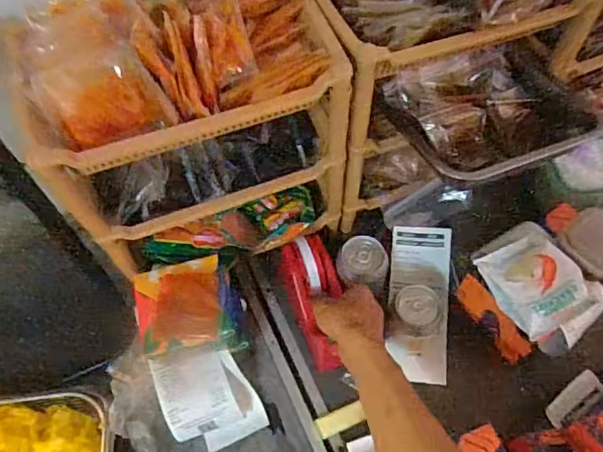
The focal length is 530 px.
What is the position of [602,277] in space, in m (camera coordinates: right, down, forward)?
(0.343, 0.058, 0.599)

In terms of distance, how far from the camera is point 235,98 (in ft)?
1.543

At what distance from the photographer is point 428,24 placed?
0.513m

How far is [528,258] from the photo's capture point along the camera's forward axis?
23.64 inches

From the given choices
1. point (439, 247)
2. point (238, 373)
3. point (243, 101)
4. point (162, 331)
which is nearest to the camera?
point (243, 101)

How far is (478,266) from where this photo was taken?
2.012 feet

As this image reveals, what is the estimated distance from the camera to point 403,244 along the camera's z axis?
0.735m

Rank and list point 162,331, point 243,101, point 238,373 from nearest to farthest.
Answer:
point 243,101 < point 162,331 < point 238,373

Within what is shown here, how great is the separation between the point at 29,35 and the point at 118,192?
16.8 centimetres

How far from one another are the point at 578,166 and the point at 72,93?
631 mm

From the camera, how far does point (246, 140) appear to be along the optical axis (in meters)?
0.602

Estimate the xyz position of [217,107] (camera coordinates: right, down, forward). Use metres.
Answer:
(-0.073, -0.104, 0.469)

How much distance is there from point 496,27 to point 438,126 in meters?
0.116

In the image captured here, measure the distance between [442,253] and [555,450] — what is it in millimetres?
268

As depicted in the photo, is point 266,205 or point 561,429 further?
point 266,205

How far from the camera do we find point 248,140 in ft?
1.977

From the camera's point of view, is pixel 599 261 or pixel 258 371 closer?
pixel 599 261

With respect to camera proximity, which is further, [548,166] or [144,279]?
[548,166]

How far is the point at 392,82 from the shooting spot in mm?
614

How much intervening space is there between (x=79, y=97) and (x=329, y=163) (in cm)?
26.0

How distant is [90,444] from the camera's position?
0.595m

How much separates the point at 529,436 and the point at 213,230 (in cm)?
43.9

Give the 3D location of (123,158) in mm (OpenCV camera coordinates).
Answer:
(-159, -60, 481)
